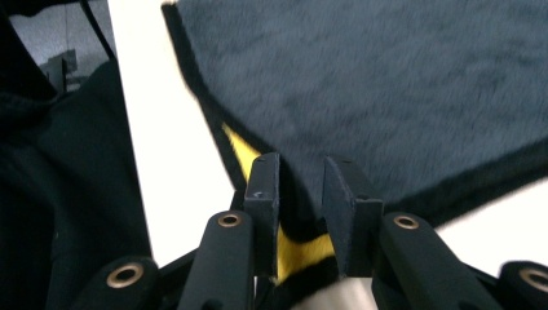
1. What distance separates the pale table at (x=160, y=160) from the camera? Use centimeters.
14.8 centimeters
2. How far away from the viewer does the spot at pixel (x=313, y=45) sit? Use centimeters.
16.1 centimeters
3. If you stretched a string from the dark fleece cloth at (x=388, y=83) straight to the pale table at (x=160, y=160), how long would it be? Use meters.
0.126 meters
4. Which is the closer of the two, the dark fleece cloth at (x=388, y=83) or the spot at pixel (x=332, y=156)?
The spot at pixel (x=332, y=156)
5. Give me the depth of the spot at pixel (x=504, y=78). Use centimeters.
13.6 centimeters
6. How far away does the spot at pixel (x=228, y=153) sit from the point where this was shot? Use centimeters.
14.4 centimeters
